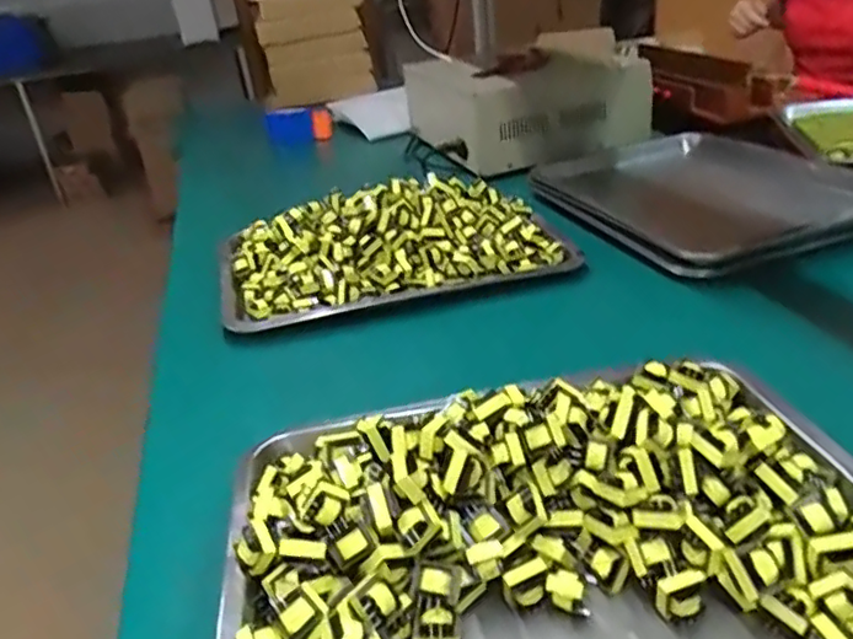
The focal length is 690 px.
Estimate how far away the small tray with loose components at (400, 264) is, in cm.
77.9
